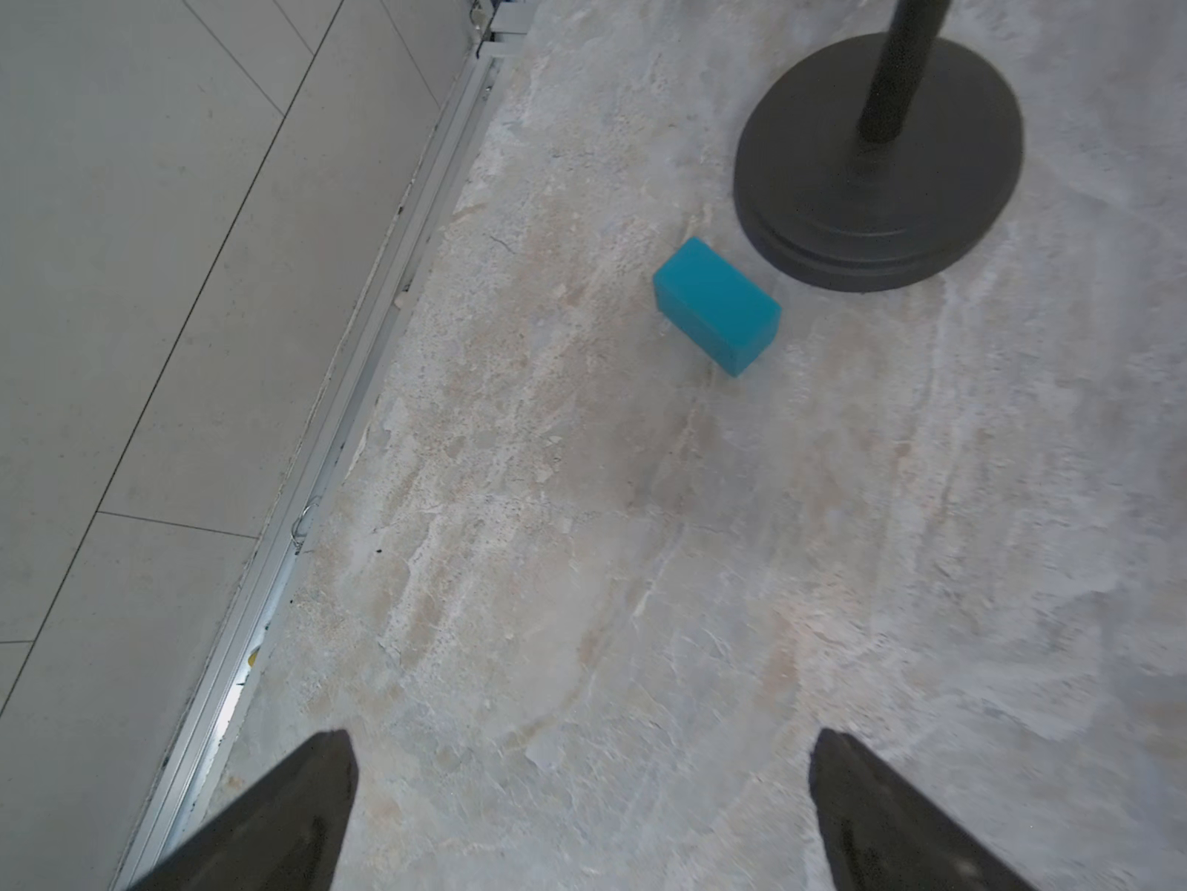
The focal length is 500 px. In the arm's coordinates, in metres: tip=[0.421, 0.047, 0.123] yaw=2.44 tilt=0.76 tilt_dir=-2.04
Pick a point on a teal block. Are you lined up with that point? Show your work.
Teal block: at (716, 307)
Going straight down, the gripper lands at: (647, 674)
Gap right in the picture ≈ 0.035 m
Gap up in the picture ≈ 0.133 m
Picture right, in the arm's axes = (cos(yaw), sin(yaw)) = (cos(2.44), sin(2.44)) = (-0.764, 0.645)
Picture up, in the arm's axes = (-sin(yaw), cos(yaw)) = (-0.645, -0.764)
Move = gap right × picture right + gap up × picture up = 0.035 × (-0.764, 0.645) + 0.133 × (-0.645, -0.764) = (-0.113, -0.079) m
Goal = tip + move = (0.421, 0.047) + (-0.113, -0.079) = (0.308, -0.032) m
Length of the move = √((-0.113)² + (-0.079)²) = 0.138 m
Lined up (within 0.02 m)? 0.138 ≥ 0.02, so no
